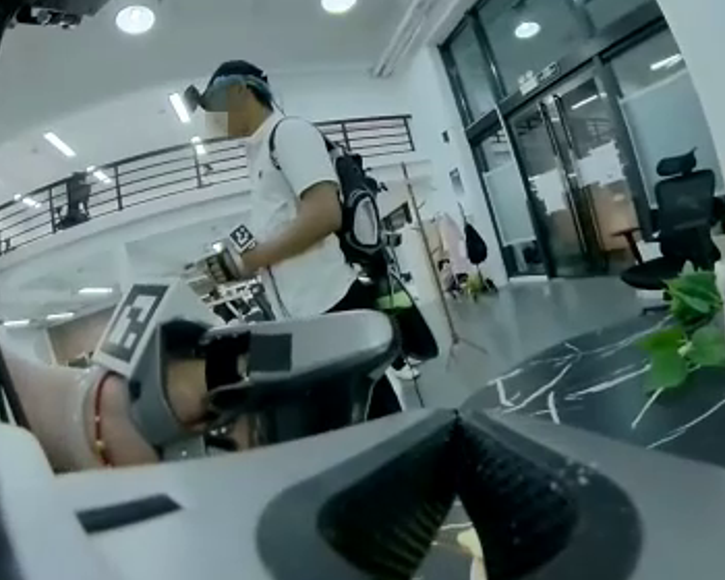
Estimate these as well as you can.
Q1. Could you check which is nearer to the camera, the surface at (661, 135) or the surface at (446, 36)?
A1. The surface at (661, 135)

Q2. Could you check which is nearer to the camera, the surface at (506, 137) or the surface at (533, 388)?
A2. The surface at (533, 388)

Q3. Could you check which is nearer to the camera, the surface at (547, 42) or the surface at (489, 61)?
A3. The surface at (547, 42)

Q4. What's the distance to the surface at (547, 175) from the camera position?
A4. About 345 centimetres

